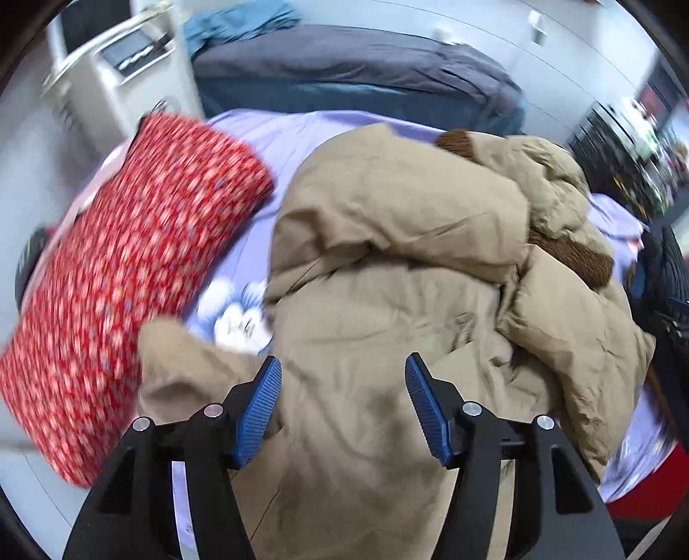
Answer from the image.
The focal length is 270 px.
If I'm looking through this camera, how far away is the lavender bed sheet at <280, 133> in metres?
0.398
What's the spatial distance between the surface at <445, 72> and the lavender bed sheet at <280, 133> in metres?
0.607
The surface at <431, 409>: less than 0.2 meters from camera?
Yes.
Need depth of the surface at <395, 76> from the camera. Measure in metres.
0.636
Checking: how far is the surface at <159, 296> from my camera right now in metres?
0.207
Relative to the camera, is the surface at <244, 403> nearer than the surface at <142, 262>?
Yes.
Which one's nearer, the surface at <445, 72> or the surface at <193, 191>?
surface at <193, 191>
